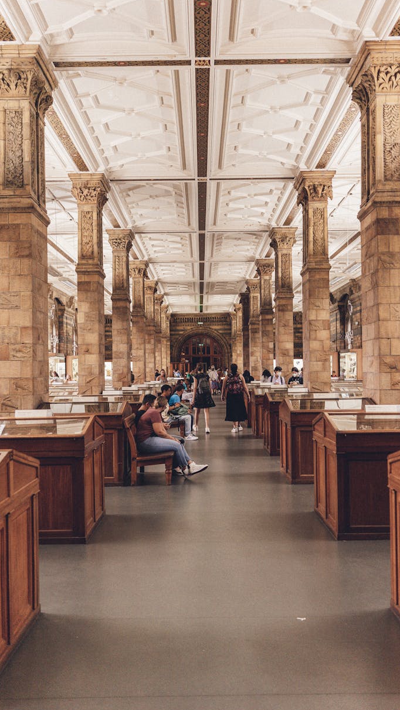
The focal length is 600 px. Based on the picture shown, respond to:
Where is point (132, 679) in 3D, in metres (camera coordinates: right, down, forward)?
(-0.32, 1.55, 2.86)

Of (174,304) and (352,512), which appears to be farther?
(174,304)

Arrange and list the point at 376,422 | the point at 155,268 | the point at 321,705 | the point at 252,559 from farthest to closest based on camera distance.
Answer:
1. the point at 155,268
2. the point at 376,422
3. the point at 252,559
4. the point at 321,705

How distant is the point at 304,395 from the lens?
30.2 ft

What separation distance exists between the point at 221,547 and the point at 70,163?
10736 mm

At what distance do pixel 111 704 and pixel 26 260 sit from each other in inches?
268

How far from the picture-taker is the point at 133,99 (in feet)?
35.0

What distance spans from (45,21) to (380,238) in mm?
5460

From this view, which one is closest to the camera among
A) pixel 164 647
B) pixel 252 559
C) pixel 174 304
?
pixel 164 647

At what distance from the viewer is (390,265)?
8.52m

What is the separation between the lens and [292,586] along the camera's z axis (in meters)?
4.10

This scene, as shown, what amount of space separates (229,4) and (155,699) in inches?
312

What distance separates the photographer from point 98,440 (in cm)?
598

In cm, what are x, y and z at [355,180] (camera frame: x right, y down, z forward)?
(393, -442, 1527)

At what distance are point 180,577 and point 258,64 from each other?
7711 mm

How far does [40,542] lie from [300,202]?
37.0 feet

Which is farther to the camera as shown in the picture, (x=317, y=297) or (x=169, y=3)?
(x=317, y=297)

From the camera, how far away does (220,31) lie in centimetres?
836

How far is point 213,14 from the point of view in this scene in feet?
25.9

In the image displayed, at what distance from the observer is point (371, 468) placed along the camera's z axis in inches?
210

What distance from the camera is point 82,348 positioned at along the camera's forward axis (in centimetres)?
1384

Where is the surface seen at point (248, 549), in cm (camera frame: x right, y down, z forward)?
(41, 162, 500)

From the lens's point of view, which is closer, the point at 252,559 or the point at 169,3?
the point at 252,559
